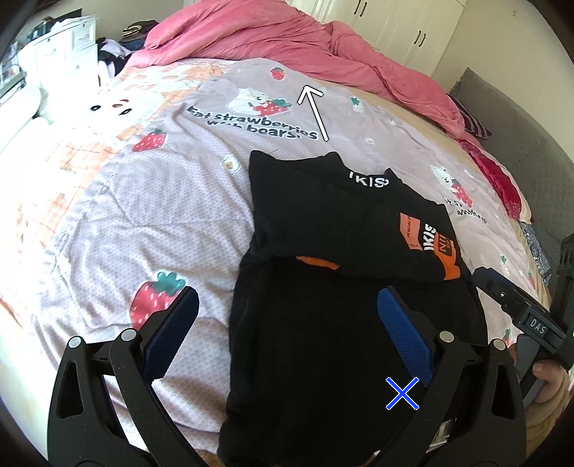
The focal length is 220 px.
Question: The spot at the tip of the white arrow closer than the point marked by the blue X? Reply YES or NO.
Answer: NO

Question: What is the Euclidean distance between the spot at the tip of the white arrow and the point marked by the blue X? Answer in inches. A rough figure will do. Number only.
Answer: 29

